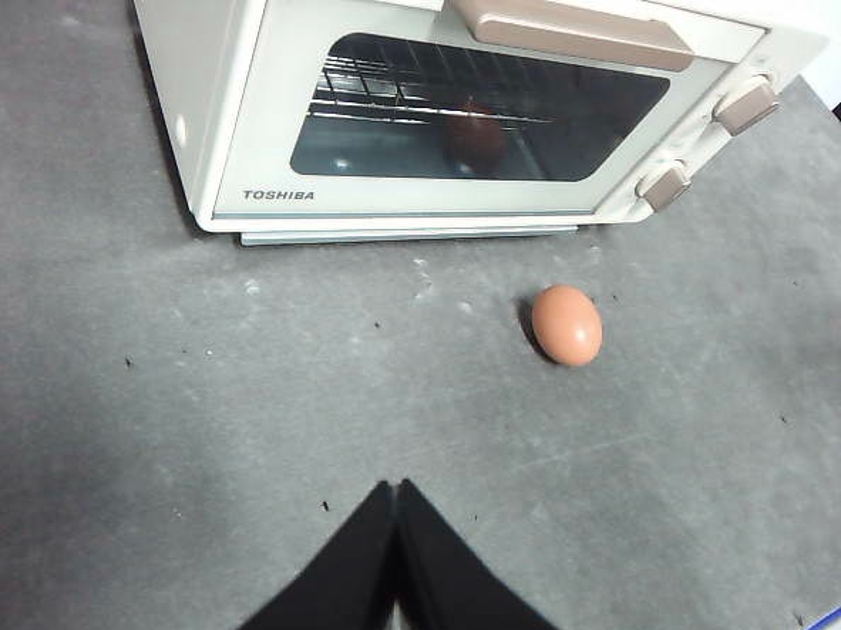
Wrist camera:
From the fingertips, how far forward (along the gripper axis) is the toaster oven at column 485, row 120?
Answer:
The toaster oven at column 485, row 120 is 285 millimeters ahead.
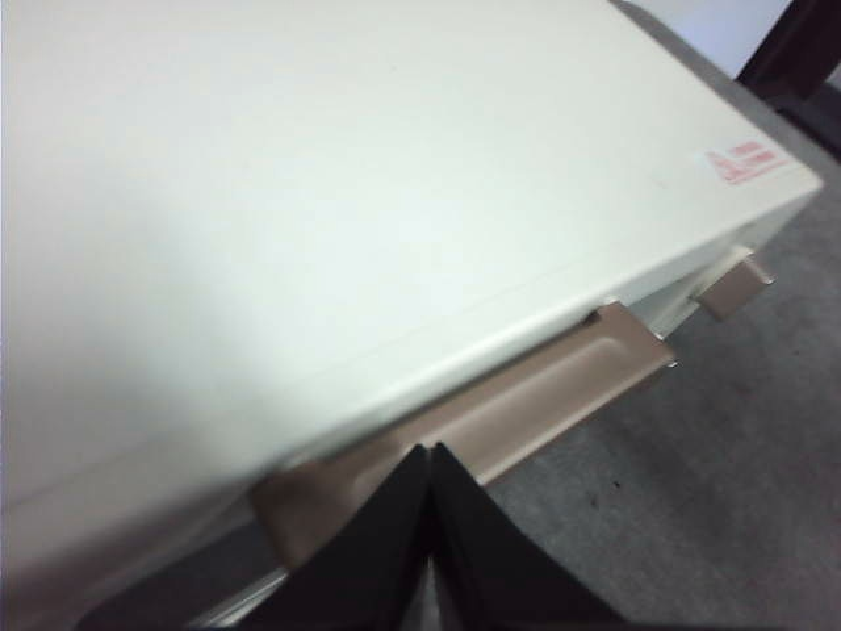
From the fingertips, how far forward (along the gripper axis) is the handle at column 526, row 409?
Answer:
The handle at column 526, row 409 is 46 millimeters ahead.
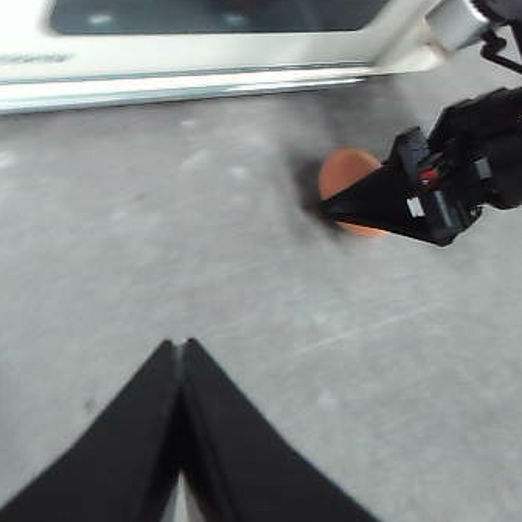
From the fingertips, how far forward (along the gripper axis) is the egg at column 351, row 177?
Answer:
The egg at column 351, row 177 is 312 millimeters ahead.
